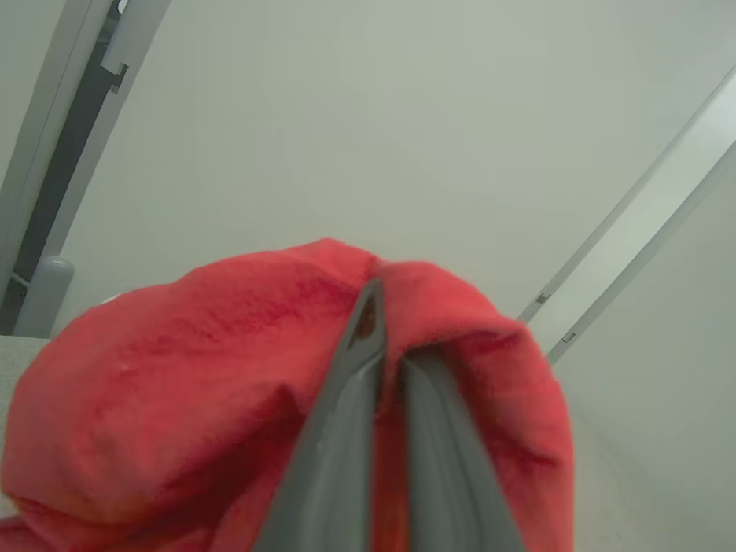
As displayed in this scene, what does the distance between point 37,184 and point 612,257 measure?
1.227 meters

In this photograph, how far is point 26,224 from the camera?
473 mm

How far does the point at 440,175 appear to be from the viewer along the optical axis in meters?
0.702

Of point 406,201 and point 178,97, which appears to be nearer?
point 178,97

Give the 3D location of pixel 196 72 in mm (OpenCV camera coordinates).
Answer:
(-200, -236, 451)

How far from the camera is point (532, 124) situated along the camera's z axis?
2.374 ft

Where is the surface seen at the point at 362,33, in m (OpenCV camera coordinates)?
(-0.008, -0.320, 0.500)

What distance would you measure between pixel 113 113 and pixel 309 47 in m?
0.242

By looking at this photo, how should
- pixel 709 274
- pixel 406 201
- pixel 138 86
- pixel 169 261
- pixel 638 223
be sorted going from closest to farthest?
pixel 138 86 → pixel 169 261 → pixel 406 201 → pixel 709 274 → pixel 638 223

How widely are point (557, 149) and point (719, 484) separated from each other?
2.409 feet

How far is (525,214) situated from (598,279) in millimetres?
379

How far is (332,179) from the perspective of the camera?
612 mm

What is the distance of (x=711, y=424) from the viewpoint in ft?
2.355

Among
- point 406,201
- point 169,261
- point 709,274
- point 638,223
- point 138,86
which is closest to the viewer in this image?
point 138,86

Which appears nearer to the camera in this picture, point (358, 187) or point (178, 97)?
point (178, 97)

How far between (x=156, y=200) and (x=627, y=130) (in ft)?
3.259

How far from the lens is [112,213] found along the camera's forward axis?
50.5 cm

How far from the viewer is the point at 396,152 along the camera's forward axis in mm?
632

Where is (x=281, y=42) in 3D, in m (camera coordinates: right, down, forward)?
(-0.105, -0.285, 0.468)

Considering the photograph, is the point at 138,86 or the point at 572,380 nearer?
the point at 138,86

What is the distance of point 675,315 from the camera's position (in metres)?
0.838

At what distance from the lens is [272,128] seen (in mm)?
526

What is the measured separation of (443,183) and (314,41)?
33.6 cm
